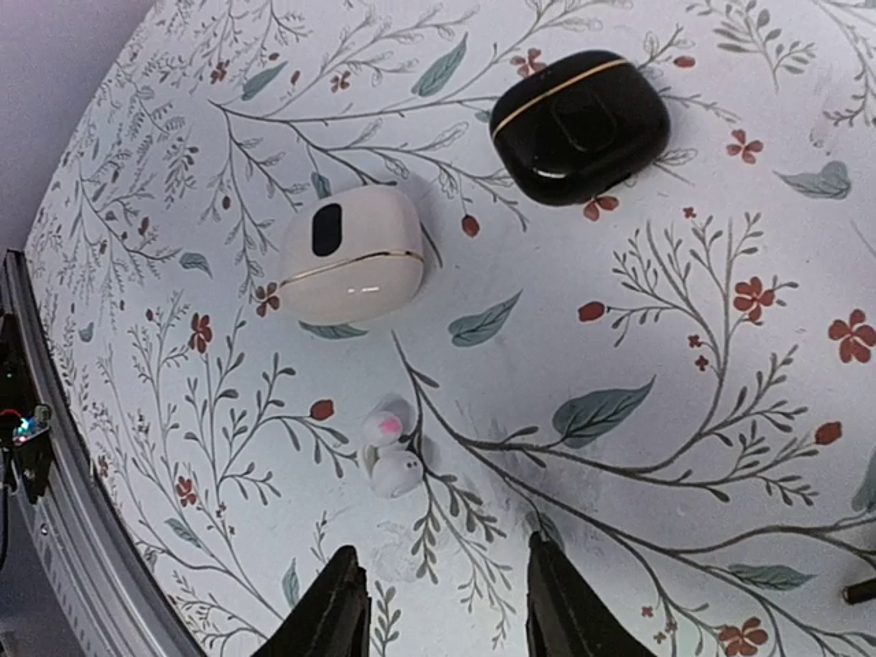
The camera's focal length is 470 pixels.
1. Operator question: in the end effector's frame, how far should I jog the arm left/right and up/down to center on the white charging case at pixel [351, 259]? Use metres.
0.028 to the left / 0.046 up
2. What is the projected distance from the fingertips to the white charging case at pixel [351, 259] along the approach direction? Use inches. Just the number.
2.9
